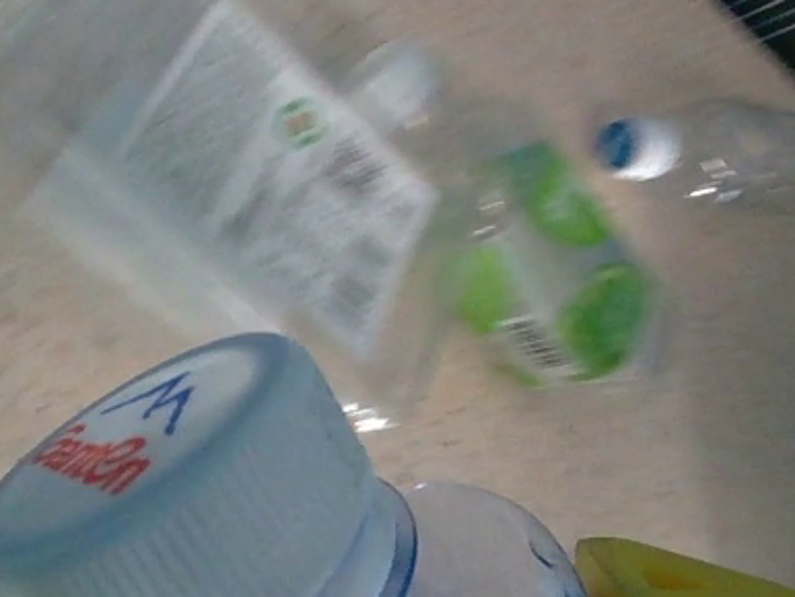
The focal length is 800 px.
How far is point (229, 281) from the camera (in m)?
0.19
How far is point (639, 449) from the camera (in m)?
0.39
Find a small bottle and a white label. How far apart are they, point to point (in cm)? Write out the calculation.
Small bottle: at (738, 155), depth: about 40.0 cm
White label: at (244, 145), depth: about 20.2 cm
Gap in the image plane: about 22.8 cm
Depth gap = 40.0 - 20.2 = 19.8 cm
Straight-line distance = sqrt(gap in the image plane^2 + depth gap^2) = sqrt(22.8^2 + 19.8^2) = 30.2 cm
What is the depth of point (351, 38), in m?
0.31
